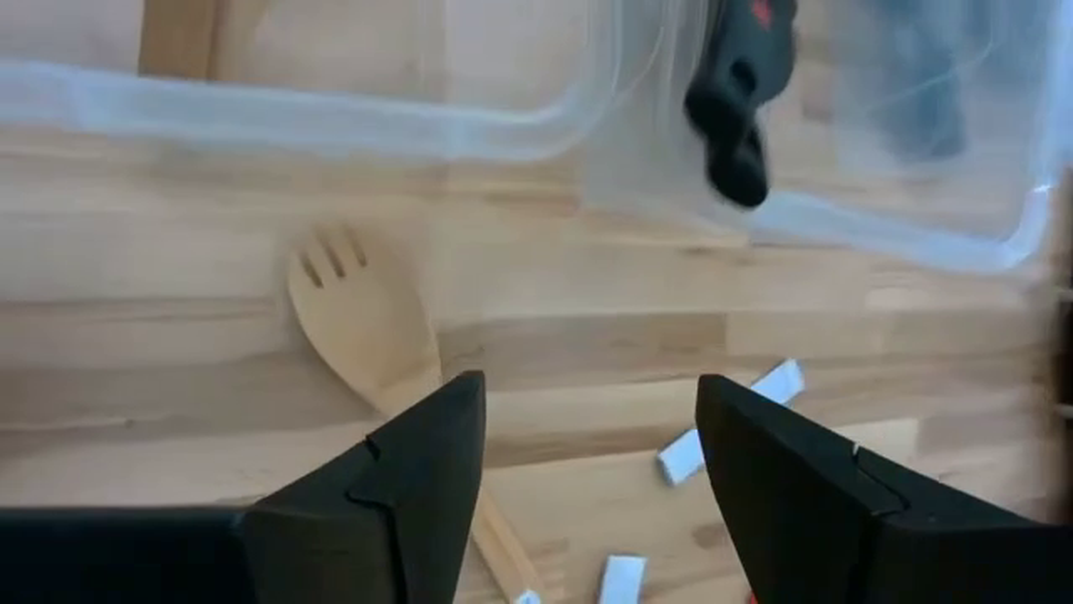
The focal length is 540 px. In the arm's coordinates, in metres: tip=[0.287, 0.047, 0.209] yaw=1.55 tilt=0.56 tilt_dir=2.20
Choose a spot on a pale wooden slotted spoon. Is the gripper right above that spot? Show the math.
Pale wooden slotted spoon: at (359, 314)
Where the gripper would land: (391, 336)
Error right in the picture ≈ -0.016 m
Error up in the picture ≈ 0.012 m
Picture right, in the arm's axes = (cos(yaw), sin(yaw)) = (cos(1.55), sin(1.55)) = (0.021, 1.000)
Picture up, in the arm's axes = (-sin(yaw), cos(yaw)) = (-1.000, 0.021)
Move = error right × picture right + error up × picture up = -0.016 × (0.021, 1.000) + 0.012 × (-1.000, 0.021) = (-0.012, -0.016) m
Goal = tip + move = (0.287, 0.047) + (-0.012, -0.016) = (0.275, 0.031) m
Distance to move = √((-0.012)² + (-0.016)²) = 0.02000 m
Lined up (within 0.02 m)? 0.02000 ≥ 0.02, so no
